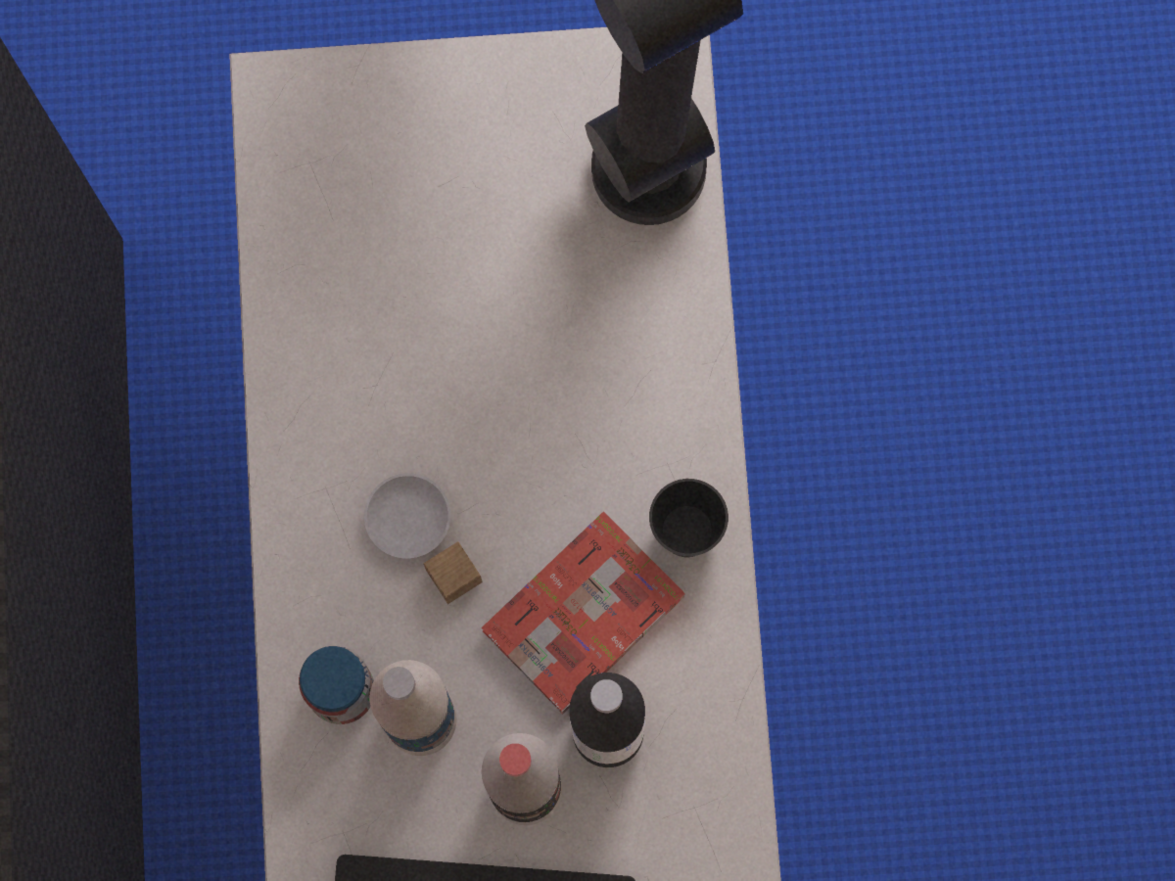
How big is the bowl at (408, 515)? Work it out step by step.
True span ≈ 9.2 cm
Edge pixels: (364, 515), (449, 515)
Span in the image = 449 - 364 = 85 px
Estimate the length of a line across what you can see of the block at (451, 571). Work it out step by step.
True span ≈ 4.9 cm
Edge pixels: (440, 553), (465, 592)
Span in the image = sqrt((465 - 440)^2 + (592 - 553)^2) = 46 px
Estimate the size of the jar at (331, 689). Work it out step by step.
True span ≈ 7.2 cm
Edge pixels: (312, 709), (362, 659)
Span in the image = sqrt((362 - 312)^2 + (709 - 659)^2) = 71 px
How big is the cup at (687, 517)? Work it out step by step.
True span ≈ 8.3 cm
Edge pixels: (649, 517), (728, 517)
Span in the image = 728 - 649 = 79 px
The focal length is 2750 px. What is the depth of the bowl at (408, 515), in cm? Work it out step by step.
Distance = focal length * true span / span in the image = 2750 * 9.2 / 85 = 297.6 cm
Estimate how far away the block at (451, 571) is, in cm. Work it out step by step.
Distance = focal length * true span / span in the image = 2750 * 4.9 / 46 = 292.9 cm
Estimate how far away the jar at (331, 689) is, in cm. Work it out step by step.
Distance = focal length * true span / span in the image = 2750 * 7.2 / 71 = 278.9 cm
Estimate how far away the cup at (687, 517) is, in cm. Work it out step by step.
Distance = focal length * true span / span in the image = 2750 * 8.3 / 79 = 288.9 cm
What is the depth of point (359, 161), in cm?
306.6
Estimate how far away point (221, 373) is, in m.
3.73
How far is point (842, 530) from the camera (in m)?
3.67
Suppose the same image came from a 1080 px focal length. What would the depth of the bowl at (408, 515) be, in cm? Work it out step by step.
Distance = focal length * true span / span in the image = 1080 * 9.2 / 85 = 116.9 cm
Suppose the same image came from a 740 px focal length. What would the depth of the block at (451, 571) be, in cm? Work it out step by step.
Distance = focal length * true span / span in the image = 740 * 4.9 / 46 = 78.8 cm
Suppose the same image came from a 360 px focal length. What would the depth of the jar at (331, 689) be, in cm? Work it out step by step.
Distance = focal length * true span / span in the image = 360 * 7.2 / 71 = 36.5 cm
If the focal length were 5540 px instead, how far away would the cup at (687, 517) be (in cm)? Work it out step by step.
Distance = focal length * true span / span in the image = 5540 * 8.3 / 79 = 582.1 cm
